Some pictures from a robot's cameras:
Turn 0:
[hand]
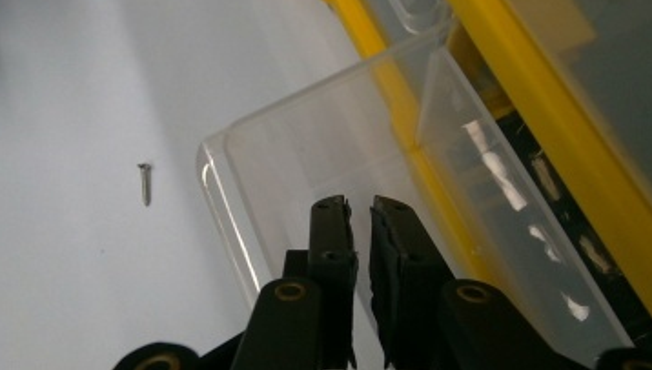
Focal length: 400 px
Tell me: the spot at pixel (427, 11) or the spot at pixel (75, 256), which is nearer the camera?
The spot at pixel (427, 11).
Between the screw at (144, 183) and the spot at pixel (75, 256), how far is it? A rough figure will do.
57mm.
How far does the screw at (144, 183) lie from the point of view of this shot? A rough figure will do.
226mm.
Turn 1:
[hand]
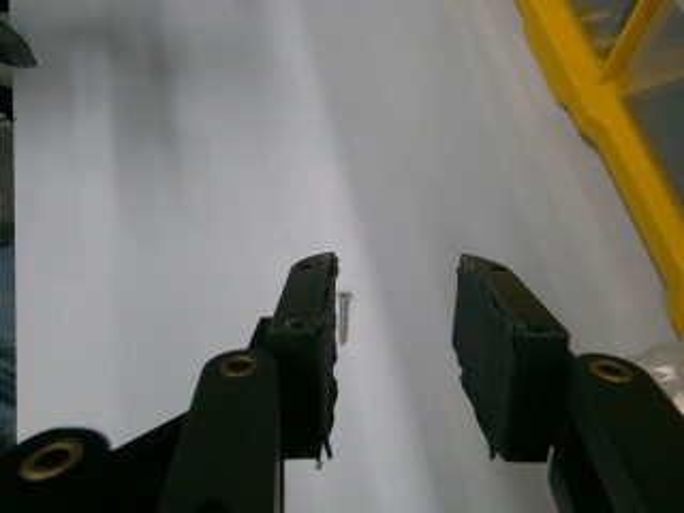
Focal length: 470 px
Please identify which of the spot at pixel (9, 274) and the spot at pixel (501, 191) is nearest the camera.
The spot at pixel (501, 191).
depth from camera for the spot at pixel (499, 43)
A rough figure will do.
267mm.
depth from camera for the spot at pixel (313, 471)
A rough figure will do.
203mm.
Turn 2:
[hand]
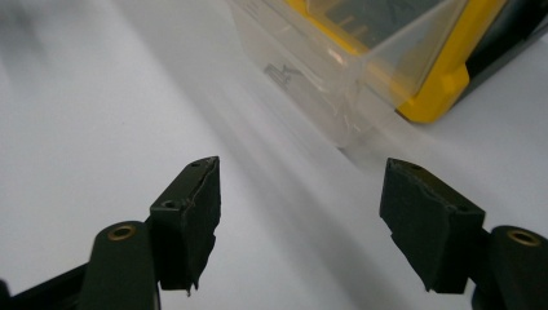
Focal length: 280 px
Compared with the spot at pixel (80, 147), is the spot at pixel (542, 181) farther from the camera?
No.
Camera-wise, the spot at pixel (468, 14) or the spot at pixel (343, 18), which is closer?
The spot at pixel (468, 14).
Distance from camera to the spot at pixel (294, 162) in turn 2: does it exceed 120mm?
Yes.
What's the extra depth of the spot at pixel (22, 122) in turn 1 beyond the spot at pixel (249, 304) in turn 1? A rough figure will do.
64mm.
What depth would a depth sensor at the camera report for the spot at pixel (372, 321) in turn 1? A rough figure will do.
221mm.
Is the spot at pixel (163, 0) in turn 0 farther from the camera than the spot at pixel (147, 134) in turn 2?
Yes.
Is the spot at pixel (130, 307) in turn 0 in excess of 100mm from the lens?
Yes.
